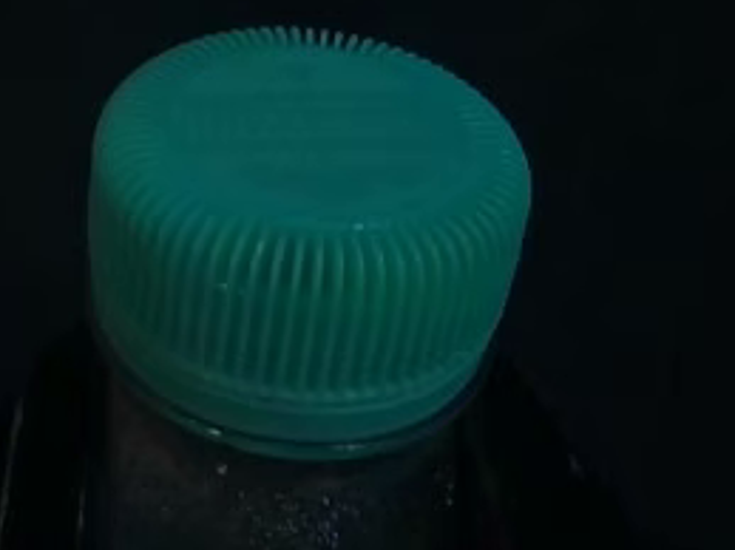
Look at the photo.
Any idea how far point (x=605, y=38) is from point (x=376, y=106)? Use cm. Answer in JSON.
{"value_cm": 70}

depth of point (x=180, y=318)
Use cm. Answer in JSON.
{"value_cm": 7}

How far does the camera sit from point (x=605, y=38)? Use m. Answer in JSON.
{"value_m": 0.75}

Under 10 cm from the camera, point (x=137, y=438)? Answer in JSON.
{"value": true}

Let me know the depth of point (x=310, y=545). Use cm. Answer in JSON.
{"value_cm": 8}

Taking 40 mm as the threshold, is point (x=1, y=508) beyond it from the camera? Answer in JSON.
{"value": true}

